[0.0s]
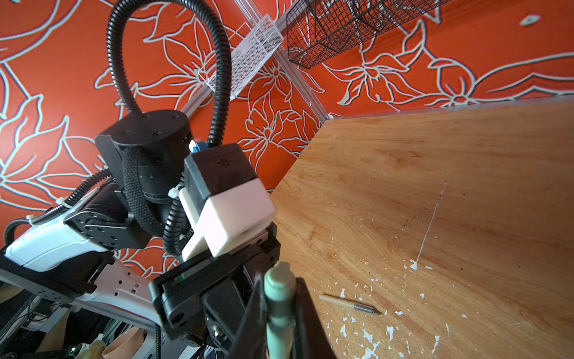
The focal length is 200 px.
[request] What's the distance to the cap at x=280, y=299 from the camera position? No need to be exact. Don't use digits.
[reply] Three inches.
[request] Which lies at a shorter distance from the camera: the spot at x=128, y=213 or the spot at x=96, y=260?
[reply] The spot at x=128, y=213.
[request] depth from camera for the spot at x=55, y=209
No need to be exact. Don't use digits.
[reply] Eight inches.
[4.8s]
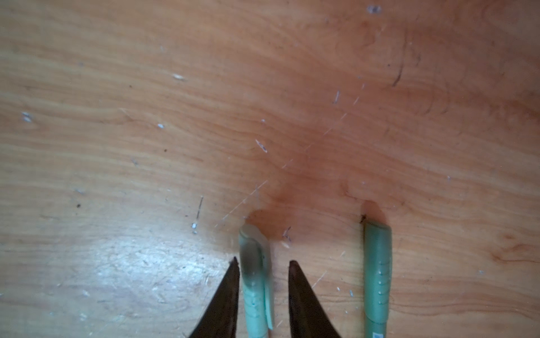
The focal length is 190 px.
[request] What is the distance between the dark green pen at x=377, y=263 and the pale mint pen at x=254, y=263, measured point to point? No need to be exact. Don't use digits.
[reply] Three inches.
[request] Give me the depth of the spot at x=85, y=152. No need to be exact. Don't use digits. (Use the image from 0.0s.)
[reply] Twenty-two inches.
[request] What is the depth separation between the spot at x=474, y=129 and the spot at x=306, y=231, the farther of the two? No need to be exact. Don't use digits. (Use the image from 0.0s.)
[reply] Six inches.
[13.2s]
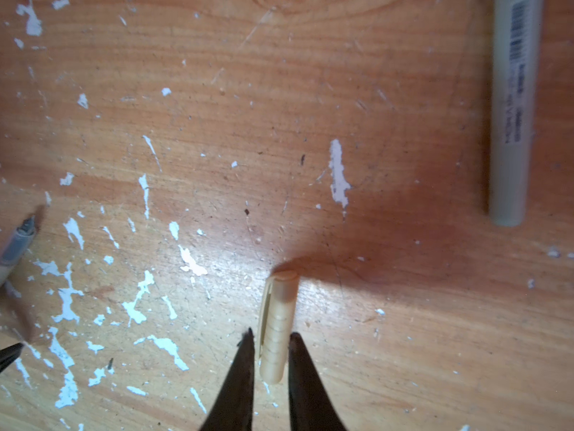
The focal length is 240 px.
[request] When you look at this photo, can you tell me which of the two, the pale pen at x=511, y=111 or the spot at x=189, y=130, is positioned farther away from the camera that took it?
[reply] The spot at x=189, y=130.
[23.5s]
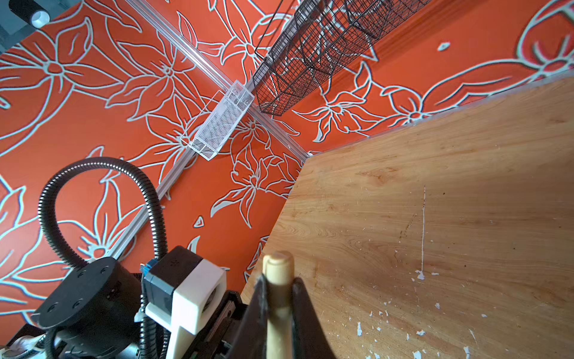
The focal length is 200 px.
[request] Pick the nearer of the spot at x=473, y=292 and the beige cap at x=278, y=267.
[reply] The beige cap at x=278, y=267.
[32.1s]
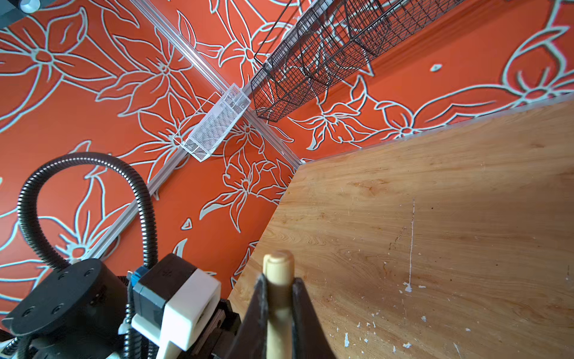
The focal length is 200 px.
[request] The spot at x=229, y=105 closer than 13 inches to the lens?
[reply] No.
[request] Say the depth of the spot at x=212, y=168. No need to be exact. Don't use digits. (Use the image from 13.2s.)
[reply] Five inches.
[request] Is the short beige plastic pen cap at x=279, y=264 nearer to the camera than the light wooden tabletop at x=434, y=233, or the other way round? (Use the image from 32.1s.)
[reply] The short beige plastic pen cap.
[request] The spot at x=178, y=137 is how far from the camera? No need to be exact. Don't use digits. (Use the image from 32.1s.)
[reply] Twenty-nine inches.
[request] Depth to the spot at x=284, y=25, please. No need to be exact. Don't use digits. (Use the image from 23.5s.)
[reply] Twenty-one inches.
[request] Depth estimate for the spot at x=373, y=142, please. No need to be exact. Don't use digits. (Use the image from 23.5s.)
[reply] Twenty-five inches.
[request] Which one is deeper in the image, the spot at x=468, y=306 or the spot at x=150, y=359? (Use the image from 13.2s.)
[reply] The spot at x=150, y=359.
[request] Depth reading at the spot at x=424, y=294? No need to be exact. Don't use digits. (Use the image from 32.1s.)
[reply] Thirteen inches.
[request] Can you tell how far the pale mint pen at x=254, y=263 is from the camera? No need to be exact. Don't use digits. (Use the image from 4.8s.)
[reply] Four inches.
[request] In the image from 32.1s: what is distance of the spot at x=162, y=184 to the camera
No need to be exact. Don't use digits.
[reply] Twenty-seven inches.
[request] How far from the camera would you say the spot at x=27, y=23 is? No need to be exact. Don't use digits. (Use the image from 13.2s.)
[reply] Five inches.
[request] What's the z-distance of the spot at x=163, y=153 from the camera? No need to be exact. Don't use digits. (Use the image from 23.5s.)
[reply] Twenty-eight inches.
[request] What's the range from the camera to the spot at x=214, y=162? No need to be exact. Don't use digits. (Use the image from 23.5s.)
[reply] Thirty-one inches.
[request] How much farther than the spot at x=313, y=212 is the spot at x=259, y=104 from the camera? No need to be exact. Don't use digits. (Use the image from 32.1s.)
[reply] Six inches.
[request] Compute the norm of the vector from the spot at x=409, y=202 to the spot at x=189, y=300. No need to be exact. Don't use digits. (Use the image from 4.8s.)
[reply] Six inches.
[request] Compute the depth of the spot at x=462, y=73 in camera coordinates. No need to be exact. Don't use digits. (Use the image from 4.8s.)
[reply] Four inches.
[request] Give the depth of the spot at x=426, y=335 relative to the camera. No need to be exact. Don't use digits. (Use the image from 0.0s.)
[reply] Twelve inches.
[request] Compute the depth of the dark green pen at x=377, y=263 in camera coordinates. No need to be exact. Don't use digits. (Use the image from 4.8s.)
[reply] Four inches.
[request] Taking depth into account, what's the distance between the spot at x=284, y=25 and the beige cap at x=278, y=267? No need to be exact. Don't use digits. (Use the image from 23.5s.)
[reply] Twenty-four inches.
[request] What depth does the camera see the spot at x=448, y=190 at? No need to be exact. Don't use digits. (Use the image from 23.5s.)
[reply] Fifteen inches.
